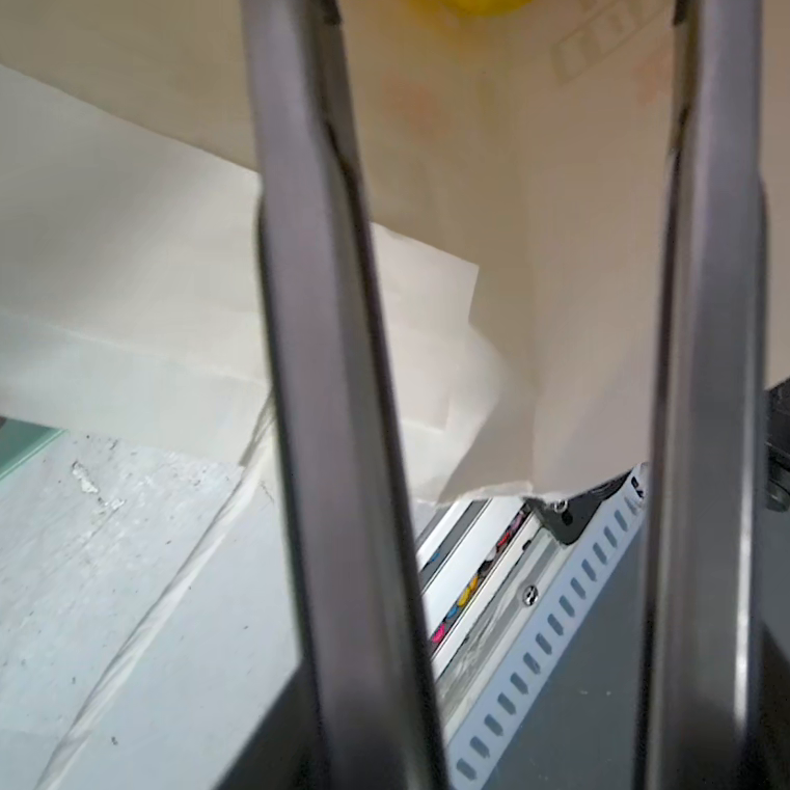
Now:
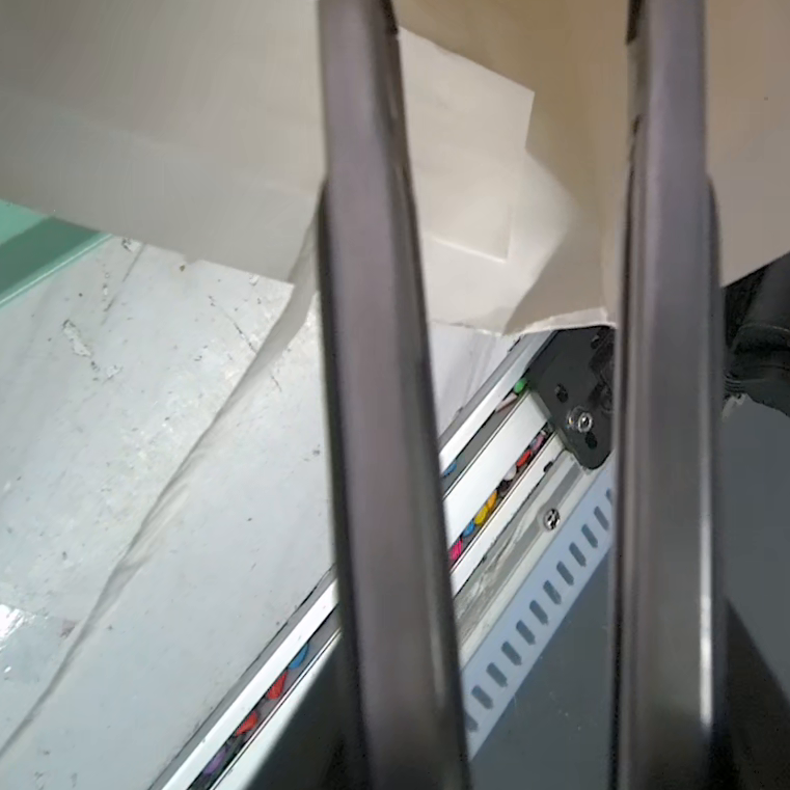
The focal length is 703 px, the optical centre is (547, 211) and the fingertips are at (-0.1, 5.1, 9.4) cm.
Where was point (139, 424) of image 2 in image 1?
[143, 550]
